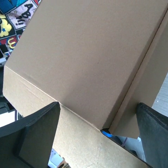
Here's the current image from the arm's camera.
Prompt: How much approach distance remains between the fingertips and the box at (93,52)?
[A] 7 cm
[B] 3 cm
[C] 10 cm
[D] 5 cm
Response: B

